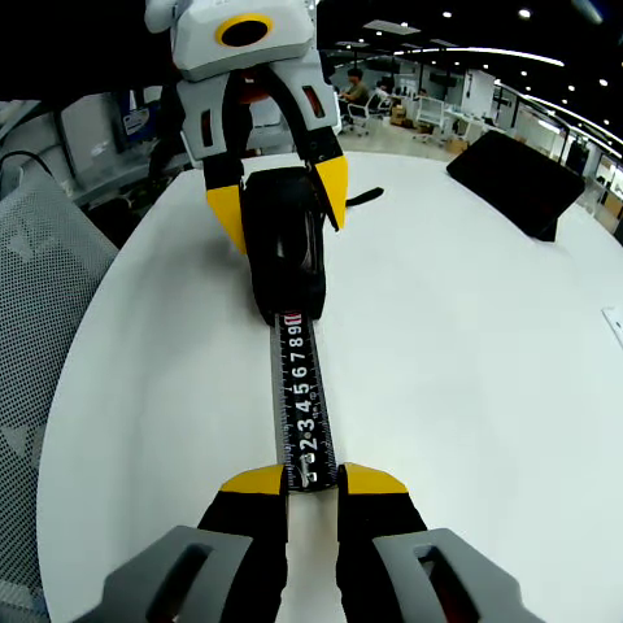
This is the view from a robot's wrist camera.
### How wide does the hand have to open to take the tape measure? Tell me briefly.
For the tape measure, the width is 2.4 centimeters.

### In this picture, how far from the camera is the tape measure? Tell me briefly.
The camera is separated from the tape measure by 11.5 centimeters.

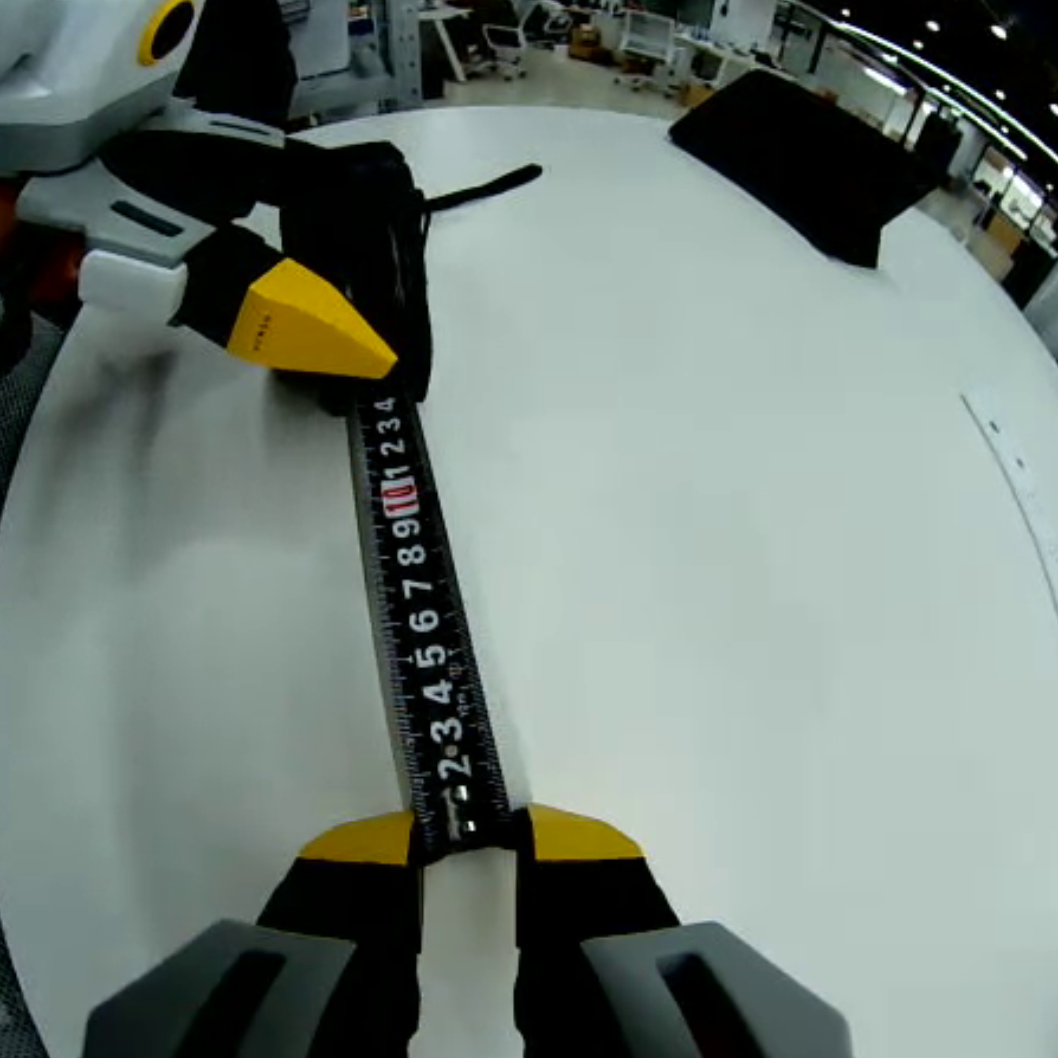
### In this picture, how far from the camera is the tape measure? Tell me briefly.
The camera is separated from the tape measure by 11.8 centimeters.

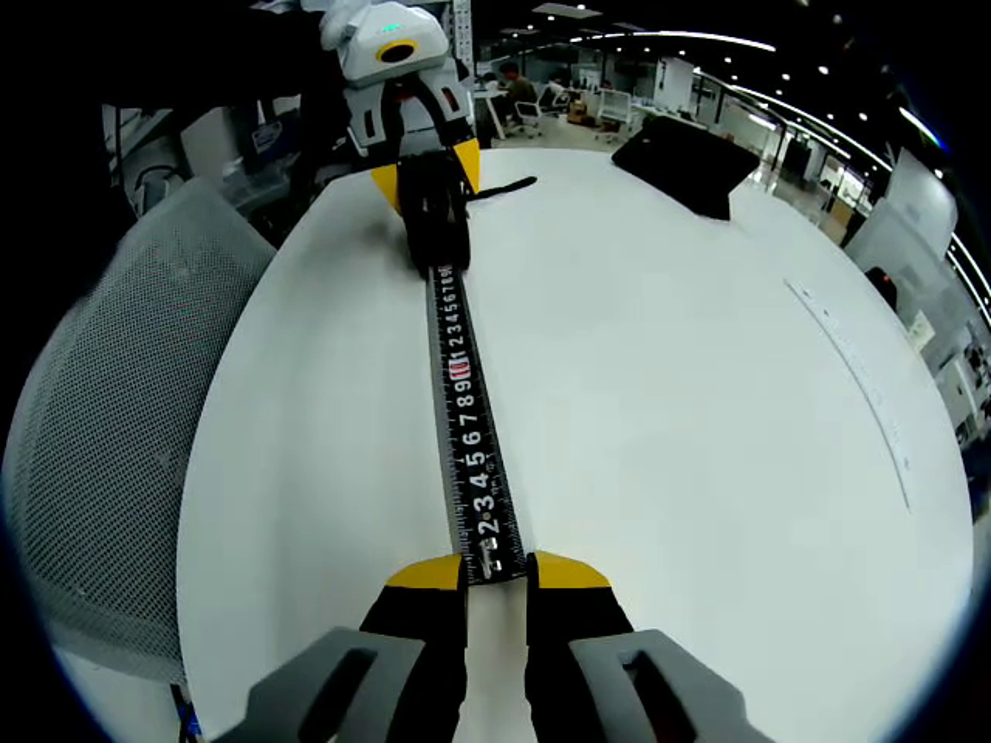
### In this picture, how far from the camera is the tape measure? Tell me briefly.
The camera is separated from the tape measure by 13.3 centimeters.

